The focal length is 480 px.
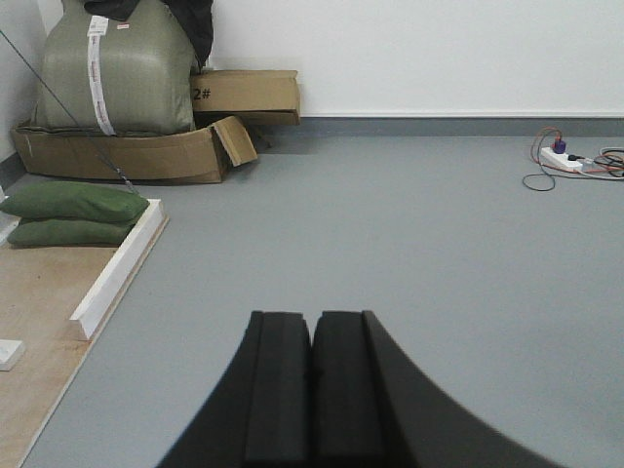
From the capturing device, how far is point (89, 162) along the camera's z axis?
2116mm

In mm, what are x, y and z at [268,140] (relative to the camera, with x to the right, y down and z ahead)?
(-222, -406, 2520)

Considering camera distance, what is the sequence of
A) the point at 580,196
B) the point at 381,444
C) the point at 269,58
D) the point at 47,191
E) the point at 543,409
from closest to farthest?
the point at 381,444
the point at 543,409
the point at 47,191
the point at 580,196
the point at 269,58

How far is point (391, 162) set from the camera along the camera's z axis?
7.538 ft

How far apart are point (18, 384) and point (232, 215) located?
92.1 cm

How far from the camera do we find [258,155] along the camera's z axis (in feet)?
7.924

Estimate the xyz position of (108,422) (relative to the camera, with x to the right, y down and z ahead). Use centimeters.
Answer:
(-47.0, 47.4, 113.4)

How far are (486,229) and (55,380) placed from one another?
57.25 inches

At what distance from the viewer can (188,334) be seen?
4.489 feet

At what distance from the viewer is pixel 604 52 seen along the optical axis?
227.9cm

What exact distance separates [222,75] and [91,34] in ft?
1.856

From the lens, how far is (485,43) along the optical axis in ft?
7.519

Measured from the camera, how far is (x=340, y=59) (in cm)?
238.3

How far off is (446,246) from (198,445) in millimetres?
1699

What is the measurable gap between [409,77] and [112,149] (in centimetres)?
142.6

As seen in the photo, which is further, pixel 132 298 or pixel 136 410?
pixel 132 298

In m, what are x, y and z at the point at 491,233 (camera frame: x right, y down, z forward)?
(0.657, 0.054, 1.770)

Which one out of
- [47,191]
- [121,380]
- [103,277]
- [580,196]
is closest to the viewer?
[121,380]

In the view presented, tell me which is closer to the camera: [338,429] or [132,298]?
[338,429]

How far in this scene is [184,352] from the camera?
1312mm

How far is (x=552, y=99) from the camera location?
2.423m

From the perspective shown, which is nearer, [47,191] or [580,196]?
[47,191]

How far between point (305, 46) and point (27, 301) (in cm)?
162.5
